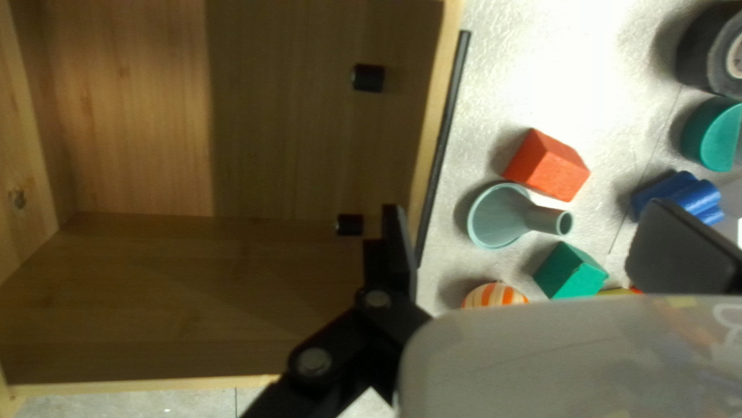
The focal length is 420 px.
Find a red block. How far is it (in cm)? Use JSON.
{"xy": [547, 165], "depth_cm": 27.0}
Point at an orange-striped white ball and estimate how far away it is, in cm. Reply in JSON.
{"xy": [494, 295], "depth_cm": 31.3}
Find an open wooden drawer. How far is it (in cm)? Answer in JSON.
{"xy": [270, 154], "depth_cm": 25.6}
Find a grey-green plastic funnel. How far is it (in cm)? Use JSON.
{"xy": [494, 216], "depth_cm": 30.7}
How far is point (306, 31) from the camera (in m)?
0.23
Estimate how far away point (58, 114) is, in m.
0.23
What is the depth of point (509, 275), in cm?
34.7
